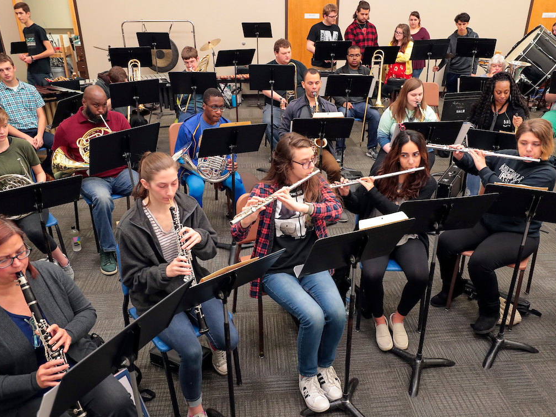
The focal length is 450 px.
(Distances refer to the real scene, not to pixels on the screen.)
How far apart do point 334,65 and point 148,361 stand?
597 centimetres

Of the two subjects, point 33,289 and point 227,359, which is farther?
point 227,359

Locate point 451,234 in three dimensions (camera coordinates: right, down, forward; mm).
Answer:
(1177, 175, 2991)

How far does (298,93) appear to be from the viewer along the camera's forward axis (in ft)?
21.7

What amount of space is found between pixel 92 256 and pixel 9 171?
94cm

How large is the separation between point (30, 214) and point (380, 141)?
3048 millimetres

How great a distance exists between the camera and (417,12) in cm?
811

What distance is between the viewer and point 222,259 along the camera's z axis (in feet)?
12.3

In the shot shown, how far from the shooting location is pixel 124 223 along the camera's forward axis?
214 cm

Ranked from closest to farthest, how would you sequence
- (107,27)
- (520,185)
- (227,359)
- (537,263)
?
(227,359), (520,185), (537,263), (107,27)

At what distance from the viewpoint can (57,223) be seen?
3415 millimetres

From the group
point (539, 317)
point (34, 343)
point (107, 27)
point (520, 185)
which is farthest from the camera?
point (107, 27)

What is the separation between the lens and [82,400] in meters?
1.83

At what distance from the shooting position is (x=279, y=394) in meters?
2.48

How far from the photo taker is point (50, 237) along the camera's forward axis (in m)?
3.44

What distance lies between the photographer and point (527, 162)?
2940mm

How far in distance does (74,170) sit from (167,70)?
5934mm

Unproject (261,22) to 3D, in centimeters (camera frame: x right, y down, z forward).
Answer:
(-30, -336, 807)

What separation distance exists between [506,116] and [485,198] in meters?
2.43

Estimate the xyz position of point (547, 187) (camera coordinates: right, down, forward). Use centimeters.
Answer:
(156, -12, 255)

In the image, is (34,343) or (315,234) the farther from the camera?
(315,234)

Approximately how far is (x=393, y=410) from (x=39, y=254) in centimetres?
311
